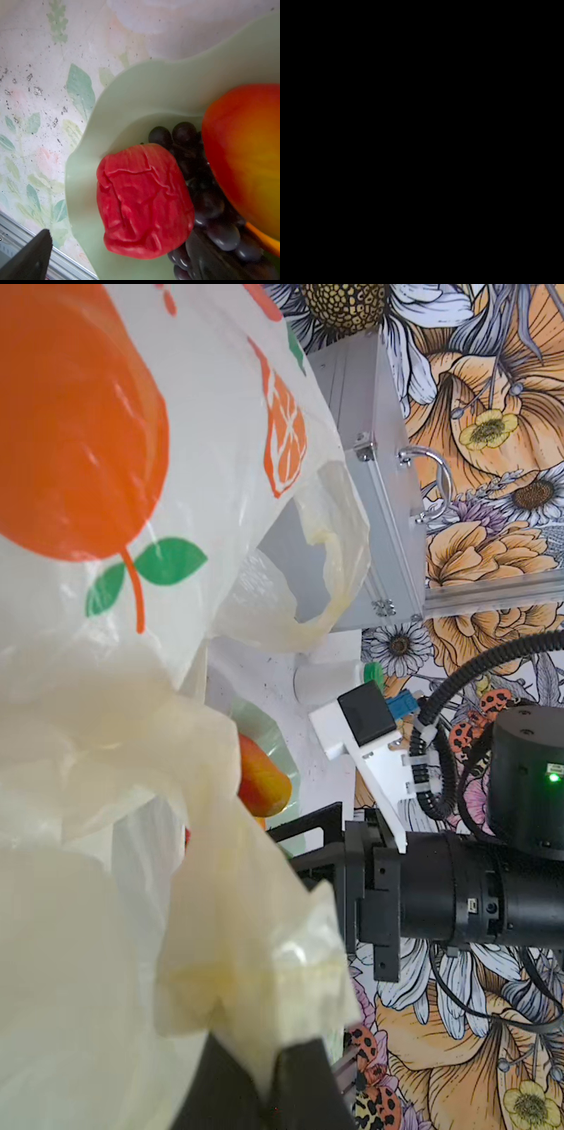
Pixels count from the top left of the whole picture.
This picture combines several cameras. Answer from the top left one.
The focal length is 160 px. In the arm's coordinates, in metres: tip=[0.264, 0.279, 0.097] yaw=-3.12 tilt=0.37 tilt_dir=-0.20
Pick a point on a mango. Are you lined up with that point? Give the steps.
Mango: at (276, 169)
Spot straight below the gripper: (118, 238)
Gap right in the image ~ 0.064 m
Gap up in the image ~ 0.052 m
Image right, in the arm's axes = (cos(yaw), sin(yaw)) = (cos(-3.12), sin(-3.12)) = (-1.000, -0.022)
Image up, in the arm's axes = (-sin(yaw), cos(yaw)) = (0.022, -1.000)
Move = gap right * image right + gap up * image up = 0.064 * (-1.000, -0.022) + 0.052 * (0.022, -1.000) = (-0.063, -0.053) m
New position = tip + move = (0.264, 0.279) + (-0.063, -0.053) = (0.201, 0.226) m
Length of the move = sqrt((-0.063)**2 + (-0.053)**2) = 0.082 m
Lined up (within 0.02 m)? 0.082 >= 0.02, so no
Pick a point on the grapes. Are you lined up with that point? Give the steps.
Grapes: at (205, 201)
Spot straight below the gripper: (118, 238)
Gap right in the image ~ 0.049 m
Gap up in the image ~ 0.013 m
Image right, in the arm's axes = (cos(yaw), sin(yaw)) = (cos(-3.12), sin(-3.12)) = (-1.000, -0.022)
Image up, in the arm's axes = (-sin(yaw), cos(yaw)) = (0.022, -1.000)
Move = gap right * image right + gap up * image up = 0.049 * (-1.000, -0.022) + 0.013 * (0.022, -1.000) = (-0.049, -0.014) m
New position = tip + move = (0.264, 0.279) + (-0.049, -0.014) = (0.215, 0.265) m
Length of the move = sqrt((-0.049)**2 + (-0.014)**2) = 0.051 m
Lined up (within 0.02 m)? 0.051 >= 0.02, so no
